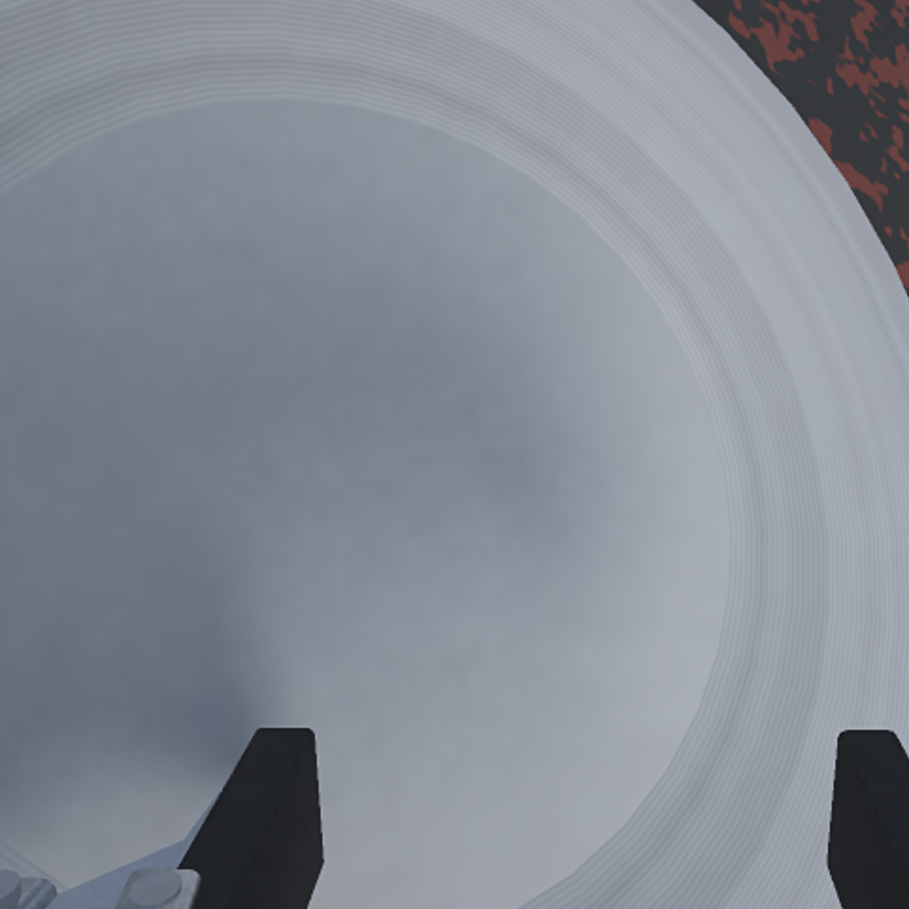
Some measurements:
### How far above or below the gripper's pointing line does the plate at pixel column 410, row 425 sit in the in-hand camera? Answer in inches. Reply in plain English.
I'd say 1.4 inches up.

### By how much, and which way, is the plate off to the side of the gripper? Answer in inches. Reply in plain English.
1.1 inches to the left.

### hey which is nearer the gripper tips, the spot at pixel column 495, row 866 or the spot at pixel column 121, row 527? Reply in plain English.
The spot at pixel column 495, row 866 is closer.

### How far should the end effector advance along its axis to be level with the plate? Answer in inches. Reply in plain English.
2.0 inches along the approach axis.

